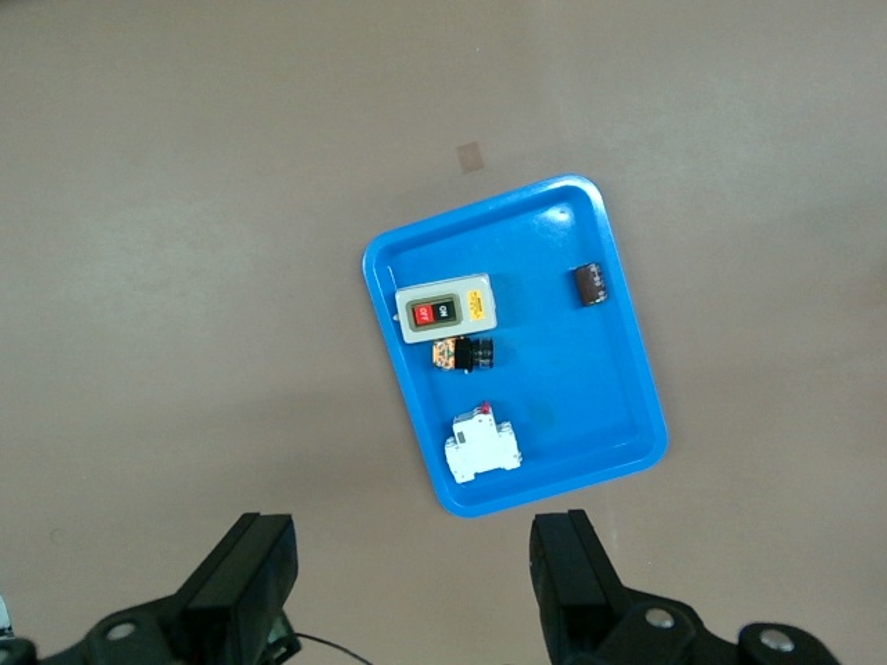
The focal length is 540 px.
Query: Would you say the blue tray at (571, 380) is wider than 20 cm?
(A) No
(B) Yes
Result: (B) Yes
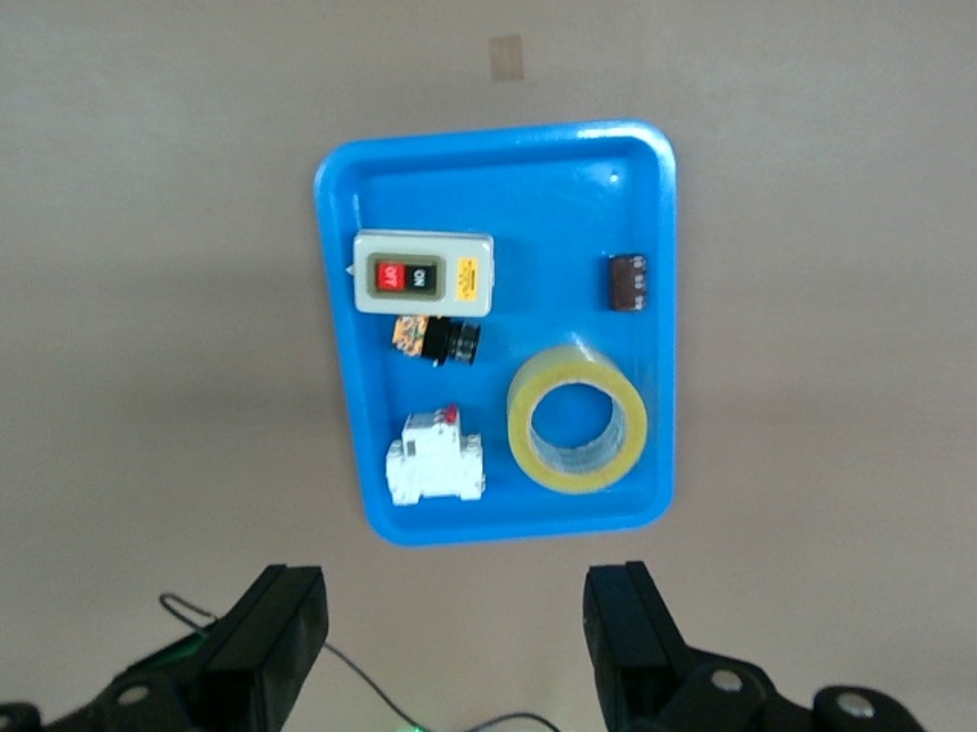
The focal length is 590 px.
Query: Would you say the tape at (585, 468) is wider than 7 cm?
(A) No
(B) Yes
Result: (B) Yes
